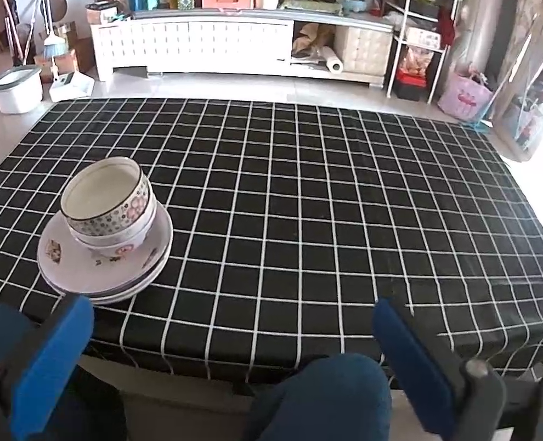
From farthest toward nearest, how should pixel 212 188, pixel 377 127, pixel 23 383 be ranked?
1. pixel 377 127
2. pixel 212 188
3. pixel 23 383

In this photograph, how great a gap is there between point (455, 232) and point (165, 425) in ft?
2.16

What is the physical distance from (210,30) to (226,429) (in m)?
1.77

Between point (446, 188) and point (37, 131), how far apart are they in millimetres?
887

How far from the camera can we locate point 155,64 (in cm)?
170.9

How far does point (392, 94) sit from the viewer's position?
1.83 meters

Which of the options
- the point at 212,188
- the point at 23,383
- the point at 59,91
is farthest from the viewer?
the point at 59,91

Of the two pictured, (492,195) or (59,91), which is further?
(59,91)

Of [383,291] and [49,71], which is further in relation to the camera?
[49,71]

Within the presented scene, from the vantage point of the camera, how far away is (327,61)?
5.784ft

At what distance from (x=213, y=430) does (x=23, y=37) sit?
2.52 m

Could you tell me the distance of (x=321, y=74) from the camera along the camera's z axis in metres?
1.80

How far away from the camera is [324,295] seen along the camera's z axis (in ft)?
1.34

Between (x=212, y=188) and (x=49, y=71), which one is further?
(x=49, y=71)

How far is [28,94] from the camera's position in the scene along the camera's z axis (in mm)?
1411

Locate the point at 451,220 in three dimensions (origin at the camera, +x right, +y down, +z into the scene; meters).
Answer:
(0.312, 0.005, 0.522)

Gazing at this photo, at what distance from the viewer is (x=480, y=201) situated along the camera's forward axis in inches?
22.28

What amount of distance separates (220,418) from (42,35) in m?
2.24

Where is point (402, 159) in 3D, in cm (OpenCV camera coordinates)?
(26.4, -11.8, 62.9)

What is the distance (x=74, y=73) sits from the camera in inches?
63.68

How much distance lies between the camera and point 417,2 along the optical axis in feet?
4.58

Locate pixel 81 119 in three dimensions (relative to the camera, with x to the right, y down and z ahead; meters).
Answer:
(-0.429, -0.229, 0.652)

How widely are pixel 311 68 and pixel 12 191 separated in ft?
5.56
